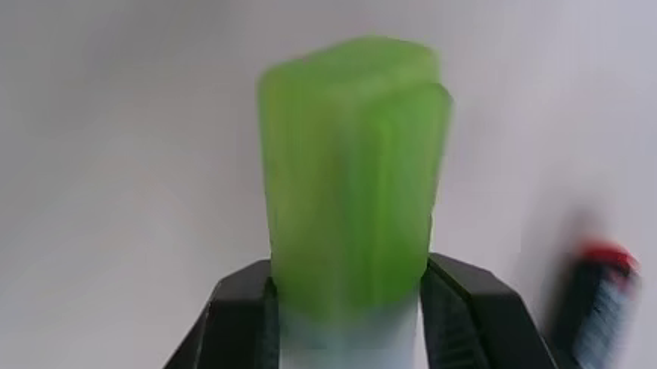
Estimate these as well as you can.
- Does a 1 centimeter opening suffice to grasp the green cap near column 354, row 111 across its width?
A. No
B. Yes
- A
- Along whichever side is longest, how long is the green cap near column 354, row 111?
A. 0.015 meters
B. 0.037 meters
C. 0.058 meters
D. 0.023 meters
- B
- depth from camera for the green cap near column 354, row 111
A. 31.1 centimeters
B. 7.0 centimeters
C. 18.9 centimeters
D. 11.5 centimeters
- B
